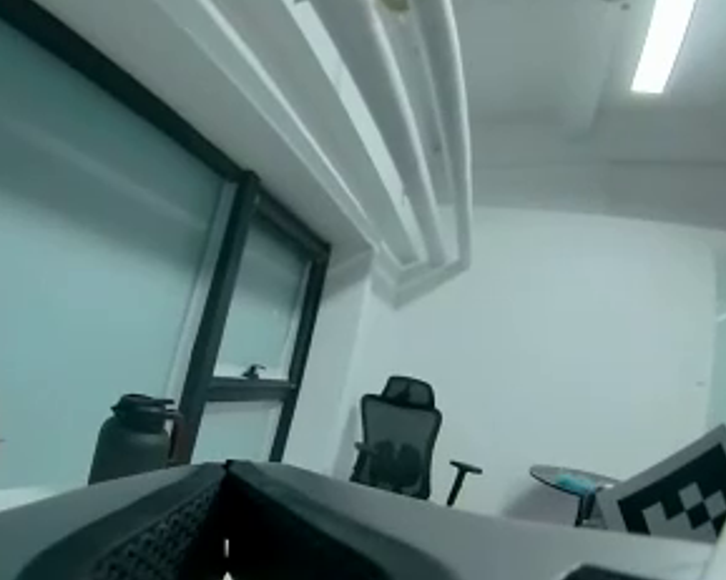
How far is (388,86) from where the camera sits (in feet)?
3.885

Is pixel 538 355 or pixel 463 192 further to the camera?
pixel 538 355

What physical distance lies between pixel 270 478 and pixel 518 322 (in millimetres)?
3007

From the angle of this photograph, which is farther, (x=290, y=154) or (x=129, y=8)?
(x=290, y=154)

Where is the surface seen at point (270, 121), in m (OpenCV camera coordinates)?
(-0.261, -0.520, 1.084)

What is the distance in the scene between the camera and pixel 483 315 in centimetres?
293.7

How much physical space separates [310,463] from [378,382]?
3.322 feet

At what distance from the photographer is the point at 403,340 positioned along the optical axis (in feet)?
9.903

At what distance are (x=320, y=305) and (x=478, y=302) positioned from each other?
1.323 meters

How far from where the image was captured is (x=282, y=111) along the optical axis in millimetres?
1147

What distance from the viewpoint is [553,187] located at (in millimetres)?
3024

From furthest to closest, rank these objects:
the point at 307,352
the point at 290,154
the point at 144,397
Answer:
the point at 307,352 → the point at 290,154 → the point at 144,397

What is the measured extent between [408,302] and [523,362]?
3.099 ft

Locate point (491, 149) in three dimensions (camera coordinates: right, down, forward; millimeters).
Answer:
(1113, -1147, 3209)

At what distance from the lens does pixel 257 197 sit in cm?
148.3

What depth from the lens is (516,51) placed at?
2514 millimetres

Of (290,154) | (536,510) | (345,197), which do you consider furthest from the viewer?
(536,510)

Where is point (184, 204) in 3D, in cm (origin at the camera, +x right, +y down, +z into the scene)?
(-61.8, -30.9, 122.1)

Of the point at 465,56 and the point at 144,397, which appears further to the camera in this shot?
the point at 465,56

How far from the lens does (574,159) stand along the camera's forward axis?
3.033 m

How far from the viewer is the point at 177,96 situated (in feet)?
3.150

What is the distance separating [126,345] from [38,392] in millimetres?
328

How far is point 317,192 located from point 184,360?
870 millimetres
